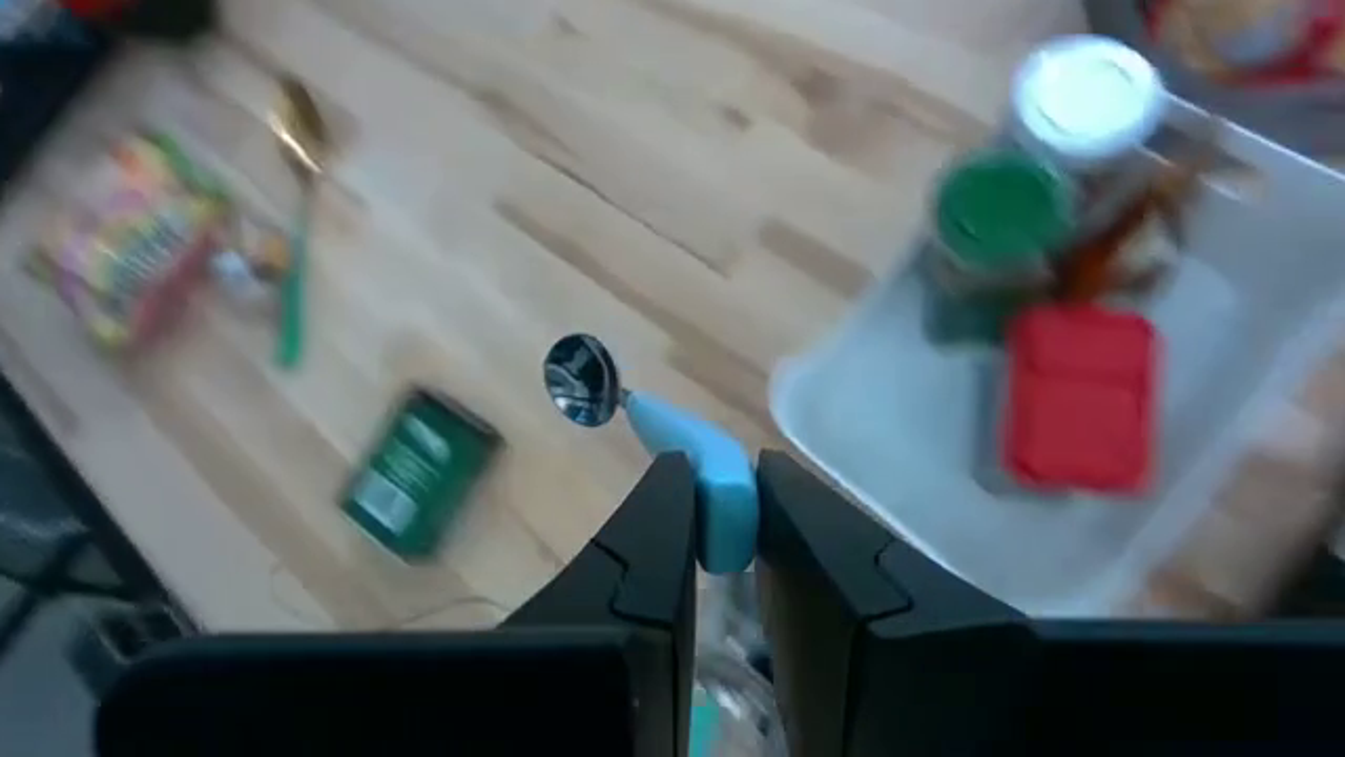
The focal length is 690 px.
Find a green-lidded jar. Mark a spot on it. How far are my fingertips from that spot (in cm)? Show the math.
Where the fingertips would meet: pixel (736, 492), depth ≈ 10.9 cm
Green-lidded jar: pixel (1001, 196), depth ≈ 23.6 cm
Forward = object depth - fingertip depth = 23.6 - 10.9 = 12.7 cm
Right of the fingertips ≈ 10.5 cm
Down from the fingertips ≈ -8.0 cm
Straight-line distance = √(forward² + right² + down²) = √(12.7² + 10.5² + (-8.0)²) = 18.3 cm
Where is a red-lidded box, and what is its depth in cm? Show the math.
Pixel: (1081, 411)
Edge pixels: (1077, 488), (1085, 305)
Span in pixels = √((1085 - 1077)² + (488 - 305)²) = 183 px
Actual span ≈ 6.5 cm
Distance = focal length × actual span / span in pixels = 690 × 6.5 / 183 = 24.5 cm
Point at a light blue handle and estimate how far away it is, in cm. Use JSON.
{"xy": [726, 545], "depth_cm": 9.5}
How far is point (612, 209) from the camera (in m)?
0.408
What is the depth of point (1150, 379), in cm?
23.3
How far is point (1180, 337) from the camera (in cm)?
30.4
